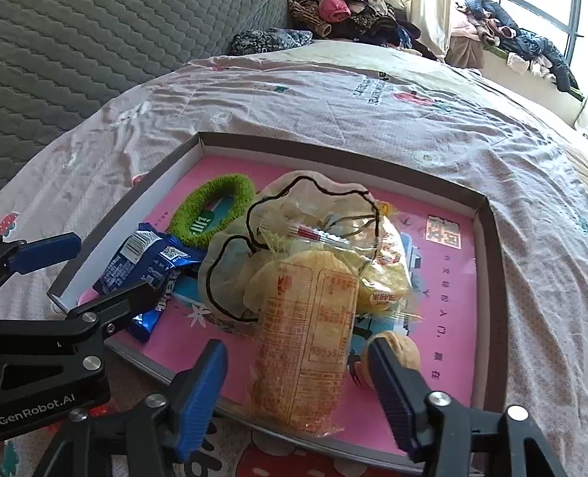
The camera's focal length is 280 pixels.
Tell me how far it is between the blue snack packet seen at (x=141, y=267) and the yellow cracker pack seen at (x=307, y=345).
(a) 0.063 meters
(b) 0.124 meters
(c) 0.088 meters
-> (b)
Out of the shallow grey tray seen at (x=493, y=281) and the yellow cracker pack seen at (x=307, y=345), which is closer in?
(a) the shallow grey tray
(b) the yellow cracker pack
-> (b)
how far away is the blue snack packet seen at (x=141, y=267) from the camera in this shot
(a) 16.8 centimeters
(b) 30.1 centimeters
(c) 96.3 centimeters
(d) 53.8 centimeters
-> (a)
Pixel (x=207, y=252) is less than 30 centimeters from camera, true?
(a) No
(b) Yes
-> (b)
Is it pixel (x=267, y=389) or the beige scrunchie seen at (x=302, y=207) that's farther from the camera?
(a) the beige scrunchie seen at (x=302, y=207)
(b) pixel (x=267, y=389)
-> (a)
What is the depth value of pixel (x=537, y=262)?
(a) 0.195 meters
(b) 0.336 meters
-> (a)
